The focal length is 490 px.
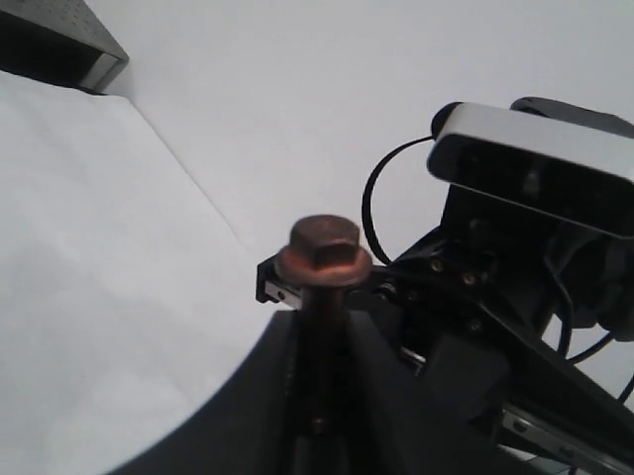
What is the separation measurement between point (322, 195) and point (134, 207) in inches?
11.50

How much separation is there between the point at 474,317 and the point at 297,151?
25.14 inches

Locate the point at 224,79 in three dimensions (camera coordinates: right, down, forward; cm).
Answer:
(-15.1, -22.1, 79.3)

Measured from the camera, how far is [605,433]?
0.126 metres

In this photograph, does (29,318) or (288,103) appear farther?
(288,103)

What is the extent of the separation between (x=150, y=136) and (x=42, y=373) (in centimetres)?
47.8

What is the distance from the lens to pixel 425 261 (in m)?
0.181

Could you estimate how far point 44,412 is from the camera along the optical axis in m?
0.329

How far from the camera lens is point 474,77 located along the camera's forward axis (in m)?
0.701

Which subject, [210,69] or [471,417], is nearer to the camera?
[471,417]

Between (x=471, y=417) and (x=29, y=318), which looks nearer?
(x=471, y=417)

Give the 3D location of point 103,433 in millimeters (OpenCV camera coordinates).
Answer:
(-153, 156, 353)

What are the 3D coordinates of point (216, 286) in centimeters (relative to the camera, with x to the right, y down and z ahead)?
(-12.7, 8.8, 61.2)

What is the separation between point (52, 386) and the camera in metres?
0.346

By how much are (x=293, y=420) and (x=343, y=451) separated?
0.014 meters

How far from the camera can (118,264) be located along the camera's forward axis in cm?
49.1

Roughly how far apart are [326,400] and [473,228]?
0.123 meters

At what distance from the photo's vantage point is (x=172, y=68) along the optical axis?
2.666 ft

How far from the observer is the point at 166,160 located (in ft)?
2.444

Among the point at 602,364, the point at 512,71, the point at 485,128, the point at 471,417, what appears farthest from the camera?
the point at 512,71

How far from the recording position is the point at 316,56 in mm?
753

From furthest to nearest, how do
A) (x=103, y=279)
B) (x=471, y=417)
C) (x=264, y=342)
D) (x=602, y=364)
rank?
(x=602, y=364)
(x=103, y=279)
(x=471, y=417)
(x=264, y=342)

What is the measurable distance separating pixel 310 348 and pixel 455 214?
12.7 centimetres
